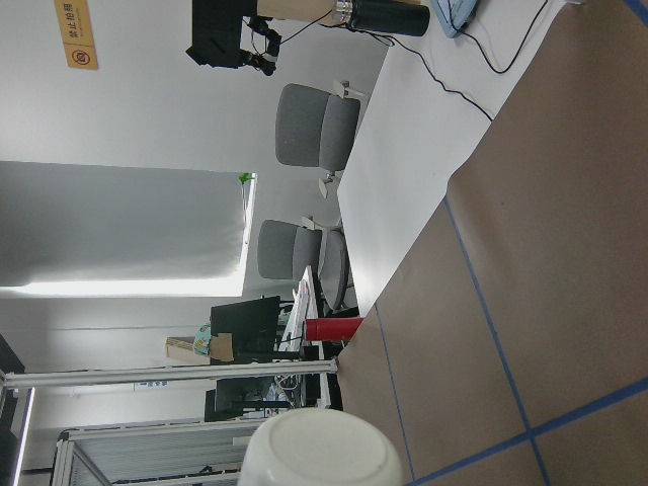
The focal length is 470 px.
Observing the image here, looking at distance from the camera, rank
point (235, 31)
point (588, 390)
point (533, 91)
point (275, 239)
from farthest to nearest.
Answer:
1. point (275, 239)
2. point (235, 31)
3. point (533, 91)
4. point (588, 390)

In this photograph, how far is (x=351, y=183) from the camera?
168.0cm

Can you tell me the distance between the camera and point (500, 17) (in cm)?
84.3

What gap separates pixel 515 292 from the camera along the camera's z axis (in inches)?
25.03

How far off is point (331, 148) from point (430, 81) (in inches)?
56.57

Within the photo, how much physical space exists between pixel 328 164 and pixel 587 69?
208.8 centimetres

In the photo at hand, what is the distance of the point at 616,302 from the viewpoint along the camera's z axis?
1.577 ft

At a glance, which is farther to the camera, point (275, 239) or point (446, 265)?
point (275, 239)

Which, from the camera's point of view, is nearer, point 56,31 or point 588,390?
point 588,390

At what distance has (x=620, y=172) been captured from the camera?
0.477 meters

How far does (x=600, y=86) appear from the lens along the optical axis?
50.2cm

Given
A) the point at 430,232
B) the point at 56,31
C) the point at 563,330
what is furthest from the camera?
the point at 56,31

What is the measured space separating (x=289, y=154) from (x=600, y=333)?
2.211 m

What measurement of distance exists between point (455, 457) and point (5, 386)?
1143 mm

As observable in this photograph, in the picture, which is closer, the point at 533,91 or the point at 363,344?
the point at 533,91

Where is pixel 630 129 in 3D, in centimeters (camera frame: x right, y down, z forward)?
(30.5, -11.2, 46.6)

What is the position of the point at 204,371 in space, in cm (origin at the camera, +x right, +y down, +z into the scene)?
(-34.6, 37.0, 133.5)

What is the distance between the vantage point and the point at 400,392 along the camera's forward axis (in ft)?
3.268

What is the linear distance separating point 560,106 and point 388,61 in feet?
2.894

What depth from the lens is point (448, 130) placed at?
102.3 cm

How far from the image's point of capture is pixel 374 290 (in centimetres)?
143.9

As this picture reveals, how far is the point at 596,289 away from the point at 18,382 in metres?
1.370

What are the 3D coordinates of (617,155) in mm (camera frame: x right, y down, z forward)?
(301, -89, 481)
